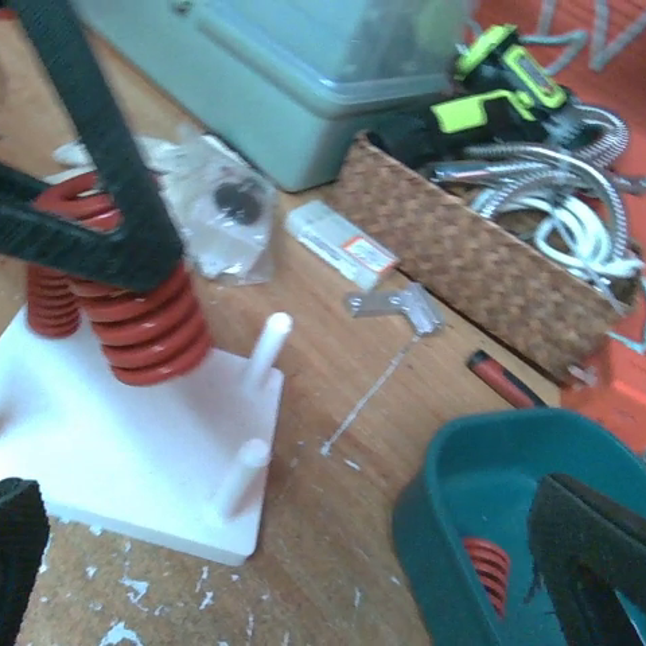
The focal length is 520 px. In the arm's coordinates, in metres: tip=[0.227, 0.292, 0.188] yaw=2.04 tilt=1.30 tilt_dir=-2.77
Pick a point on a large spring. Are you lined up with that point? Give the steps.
Large spring: at (146, 316)
Spot straight below the gripper: below the image
Error right in the image: about -0.034 m
Error up in the image: about 0.045 m
Image right, in the arm's axes = (cos(yaw), sin(yaw)) = (cos(2.04), sin(2.04)) = (-0.452, 0.892)
Image up, in the arm's axes = (-sin(yaw), cos(yaw)) = (-0.892, -0.452)
Move = error right * image right + error up * image up = -0.034 * (-0.452, 0.892) + 0.045 * (-0.892, -0.452) = (-0.025, -0.051) m
Goal = tip + move = (0.227, 0.292) + (-0.025, -0.051) = (0.202, 0.241) m
Distance to move = sqrt((-0.025)^2 + (-0.051)^2) = 0.057 m
Lined up (within 0.02 m)? 0.057 >= 0.02, so no
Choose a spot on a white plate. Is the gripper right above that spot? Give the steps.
White plate: at (112, 459)
Spot straight below the gripper: below the image
Error right in the image: about -0.036 m
Error up in the image: about 0.092 m
Image right, in the arm's axes = (cos(yaw), sin(yaw)) = (cos(2.04), sin(2.04)) = (-0.452, 0.892)
Image up, in the arm's axes = (-sin(yaw), cos(yaw)) = (-0.892, -0.452)
Move = error right * image right + error up * image up = -0.036 * (-0.452, 0.892) + 0.092 * (-0.892, -0.452) = (-0.066, -0.074) m
Goal = tip + move = (0.227, 0.292) + (-0.066, -0.074) = (0.161, 0.218) m
Distance to move = sqrt((-0.066)^2 + (-0.074)^2) = 0.099 m
Lined up (within 0.02 m)? 0.099 >= 0.02, so no
